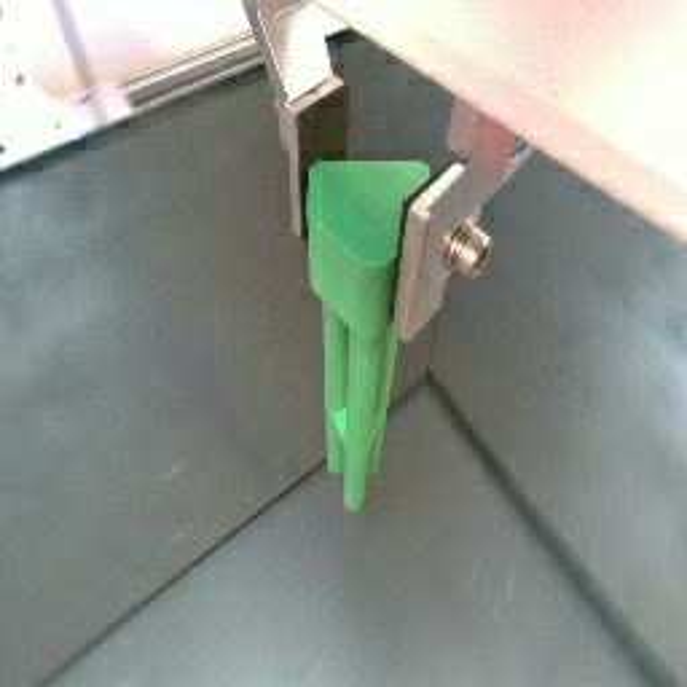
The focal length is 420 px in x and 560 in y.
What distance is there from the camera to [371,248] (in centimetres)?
12.9

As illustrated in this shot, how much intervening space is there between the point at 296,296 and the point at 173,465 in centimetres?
12.1

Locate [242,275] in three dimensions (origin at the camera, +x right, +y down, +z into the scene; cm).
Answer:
(-6.4, -3.7, 29.0)

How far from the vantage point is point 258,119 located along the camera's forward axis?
287mm

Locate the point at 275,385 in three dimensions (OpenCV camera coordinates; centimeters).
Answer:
(-4.4, 2.1, 30.4)

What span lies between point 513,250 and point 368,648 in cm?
24.1

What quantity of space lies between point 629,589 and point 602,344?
0.12 m

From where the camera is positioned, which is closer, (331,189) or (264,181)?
(331,189)

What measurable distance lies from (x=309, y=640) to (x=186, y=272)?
198 mm

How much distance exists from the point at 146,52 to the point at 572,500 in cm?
72.1

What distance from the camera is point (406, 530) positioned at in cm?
30.5

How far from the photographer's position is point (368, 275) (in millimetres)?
128

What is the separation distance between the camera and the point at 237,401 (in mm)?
294

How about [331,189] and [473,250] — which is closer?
[473,250]

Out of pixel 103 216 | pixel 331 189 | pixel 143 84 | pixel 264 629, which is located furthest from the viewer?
pixel 143 84

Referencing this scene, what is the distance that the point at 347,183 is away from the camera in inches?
5.50

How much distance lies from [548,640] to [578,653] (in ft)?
0.06

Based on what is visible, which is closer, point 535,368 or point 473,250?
point 473,250

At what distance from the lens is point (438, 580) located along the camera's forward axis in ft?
0.94

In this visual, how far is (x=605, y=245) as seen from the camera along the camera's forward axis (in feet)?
0.95

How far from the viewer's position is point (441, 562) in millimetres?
294

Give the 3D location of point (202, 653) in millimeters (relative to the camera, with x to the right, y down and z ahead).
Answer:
(-86, 149, 269)

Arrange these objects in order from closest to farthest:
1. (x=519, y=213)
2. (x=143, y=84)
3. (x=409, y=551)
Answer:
1. (x=409, y=551)
2. (x=519, y=213)
3. (x=143, y=84)
